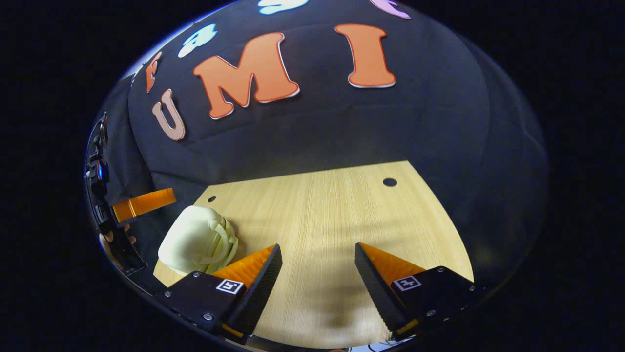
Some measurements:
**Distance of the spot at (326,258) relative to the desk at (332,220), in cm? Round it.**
14 centimetres

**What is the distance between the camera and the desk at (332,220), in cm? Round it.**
47 centimetres

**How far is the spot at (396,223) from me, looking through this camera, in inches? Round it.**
16 inches

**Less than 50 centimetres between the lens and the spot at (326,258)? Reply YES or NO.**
YES

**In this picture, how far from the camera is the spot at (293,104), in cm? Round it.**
46 centimetres

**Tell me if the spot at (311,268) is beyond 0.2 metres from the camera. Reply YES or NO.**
YES

